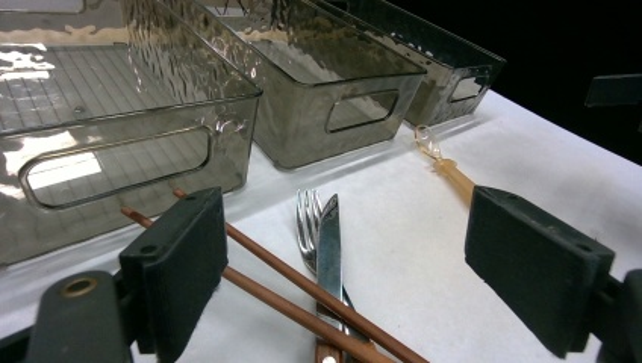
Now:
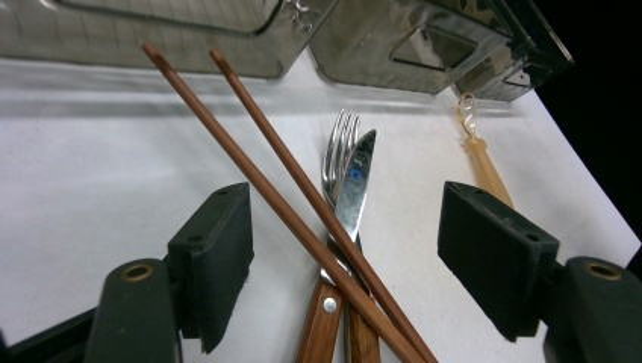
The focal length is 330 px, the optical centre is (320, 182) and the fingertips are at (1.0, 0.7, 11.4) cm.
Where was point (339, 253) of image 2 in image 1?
[329, 313]
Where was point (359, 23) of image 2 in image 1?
[287, 118]
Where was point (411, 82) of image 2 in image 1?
[361, 140]
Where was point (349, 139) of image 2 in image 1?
[314, 211]
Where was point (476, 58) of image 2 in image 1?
[405, 98]
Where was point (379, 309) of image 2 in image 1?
[383, 353]
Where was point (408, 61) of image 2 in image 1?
[344, 127]
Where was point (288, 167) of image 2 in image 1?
[263, 258]
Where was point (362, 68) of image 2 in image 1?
[309, 148]
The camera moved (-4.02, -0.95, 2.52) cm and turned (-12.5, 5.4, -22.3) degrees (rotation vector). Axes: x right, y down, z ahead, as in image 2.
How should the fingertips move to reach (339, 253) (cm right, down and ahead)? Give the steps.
Same point in image 1: (329, 313)
Lens distortion: small
Corrected for the turn = (329, 313) rotated by (12.5, -5.4, 22.3) degrees = (264, 226)
Parallax in x = 264 - 339 = -75 px
Pixels from centre = 264 - 320 = -56 px
Depth = (focal length × move right - pixels from centre × move ahead) / parallax = (330 × (-4.02) - (-56) × 2.52) / (-75) = (-1326.6 - (-141.12)) / (-75) = -1185.48 / (-75) = 15.8 cm
Right of the camera = (x - centre x) × depth / focal length = (339 - 320) × 15.8 / 330 = 0.9 cm
Down from the camera = (y - centre y) × depth / focal length = (253 - 182) × 15.8 / 330 = 3.4 cm
From the fingertips = (right, down, depth) - fingertips = (0.9, 3.4, 15.8) - (1.0, 0.7, 11.4) = (-0.1, 2.7, 4.4) cm
Between the fingers? no
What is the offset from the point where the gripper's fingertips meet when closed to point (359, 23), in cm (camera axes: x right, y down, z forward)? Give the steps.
Same point in image 1: (287, 118)
Lens distortion: small
Corrected for the turn = (287, 118) rotated by (12.5, -5.4, 22.3) degrees = (296, 24)
Parallax in x = 296 - 359 = -63 px
Pixels from centre = 296 - 320 = -24 px
Depth = (focal length × move right - pixels from centre × move ahead) / parallax = (330 × (-4.02) - (-24) × 2.52) / (-63) = (-1326.6 - (-60.48)) / (-63) = -1266.12 / (-63) = 20.1 cm
Right of the camera = (x - centre x) × depth / focal length = (359 - 320) × 20.1 / 330 = 2.4 cm
Down from the camera = (y - centre y) × depth / focal length = (23 - 182) × 20.1 / 330 = -9.7 cm
From the fingertips = (right, down, depth) - fingertips = (2.4, -9.7, 20.1) - (1.0, 0.7, 11.4) = (1.4, -10.4, 8.7) cm
Between the fingers? no
